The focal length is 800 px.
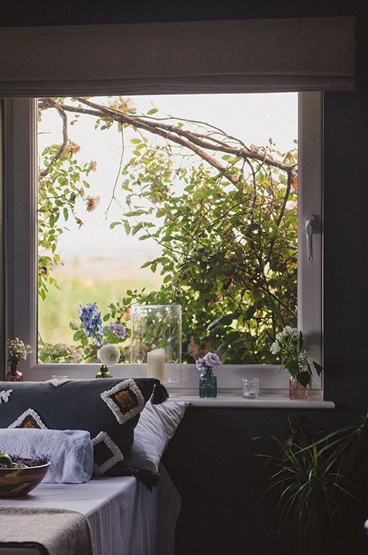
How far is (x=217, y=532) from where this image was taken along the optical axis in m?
3.46

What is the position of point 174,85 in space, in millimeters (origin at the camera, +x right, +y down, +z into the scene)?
(-42, -841, 3494)

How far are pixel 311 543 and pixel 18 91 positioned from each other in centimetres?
228

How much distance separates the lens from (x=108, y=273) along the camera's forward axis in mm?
3754

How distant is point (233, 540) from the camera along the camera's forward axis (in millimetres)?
3453

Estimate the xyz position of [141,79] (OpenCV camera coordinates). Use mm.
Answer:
(-189, -872, 3510)

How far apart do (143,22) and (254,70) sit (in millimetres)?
571

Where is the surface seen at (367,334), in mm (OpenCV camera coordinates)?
(795, 246, 3453)

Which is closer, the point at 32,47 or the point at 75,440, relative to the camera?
the point at 75,440

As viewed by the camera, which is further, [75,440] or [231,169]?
[231,169]

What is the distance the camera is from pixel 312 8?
3.53 m

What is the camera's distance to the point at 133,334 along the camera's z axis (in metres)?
3.62

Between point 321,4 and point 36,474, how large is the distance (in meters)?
2.35

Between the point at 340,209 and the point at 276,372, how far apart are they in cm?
79

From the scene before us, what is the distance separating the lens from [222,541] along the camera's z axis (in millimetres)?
3459

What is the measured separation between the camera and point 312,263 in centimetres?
357

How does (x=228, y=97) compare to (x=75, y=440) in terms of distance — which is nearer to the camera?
(x=75, y=440)

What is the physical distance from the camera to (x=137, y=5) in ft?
11.9

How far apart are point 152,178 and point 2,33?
934 millimetres

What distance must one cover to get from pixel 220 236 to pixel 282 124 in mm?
591

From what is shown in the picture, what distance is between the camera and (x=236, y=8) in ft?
11.7
